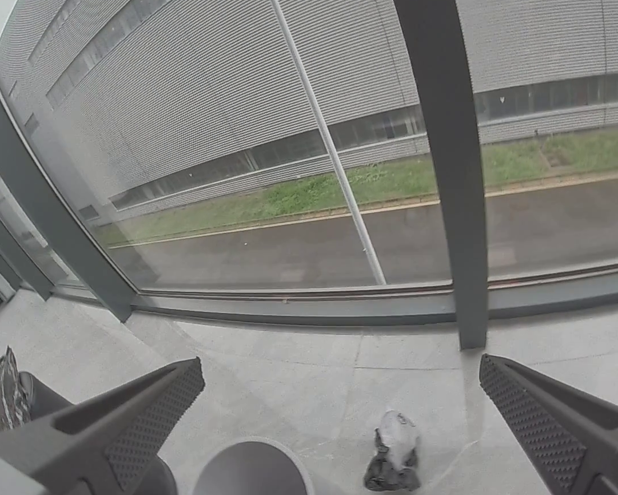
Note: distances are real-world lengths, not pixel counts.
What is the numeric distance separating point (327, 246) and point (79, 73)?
82.9 centimetres

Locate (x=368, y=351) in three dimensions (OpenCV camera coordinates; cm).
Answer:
(14.9, 26.9, 74.3)

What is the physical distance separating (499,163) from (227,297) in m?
0.95

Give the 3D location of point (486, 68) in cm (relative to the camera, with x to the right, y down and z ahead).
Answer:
(28.1, -28.1, 36.9)

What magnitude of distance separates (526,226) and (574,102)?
0.28 metres

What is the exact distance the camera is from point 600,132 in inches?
14.17

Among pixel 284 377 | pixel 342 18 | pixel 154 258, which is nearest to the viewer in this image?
pixel 342 18

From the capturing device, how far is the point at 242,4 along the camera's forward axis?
417mm

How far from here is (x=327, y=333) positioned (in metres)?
0.84

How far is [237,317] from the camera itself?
100.8 cm

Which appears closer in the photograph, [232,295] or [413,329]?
[413,329]

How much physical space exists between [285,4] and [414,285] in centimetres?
69.2

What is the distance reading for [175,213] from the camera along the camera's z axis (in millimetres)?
856

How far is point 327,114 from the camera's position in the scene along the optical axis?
518mm

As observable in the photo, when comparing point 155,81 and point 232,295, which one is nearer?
point 155,81

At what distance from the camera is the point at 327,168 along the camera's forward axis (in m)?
0.60

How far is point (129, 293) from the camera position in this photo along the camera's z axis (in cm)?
132.9

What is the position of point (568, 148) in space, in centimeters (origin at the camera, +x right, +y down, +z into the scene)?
(47.9, -17.2, 40.6)

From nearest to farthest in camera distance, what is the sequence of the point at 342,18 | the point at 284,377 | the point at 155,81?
the point at 342,18 < the point at 155,81 < the point at 284,377

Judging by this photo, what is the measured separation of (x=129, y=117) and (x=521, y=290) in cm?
107.5

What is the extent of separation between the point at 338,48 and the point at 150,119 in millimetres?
495

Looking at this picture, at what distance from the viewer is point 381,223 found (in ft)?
2.14

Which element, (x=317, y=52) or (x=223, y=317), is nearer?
(x=317, y=52)
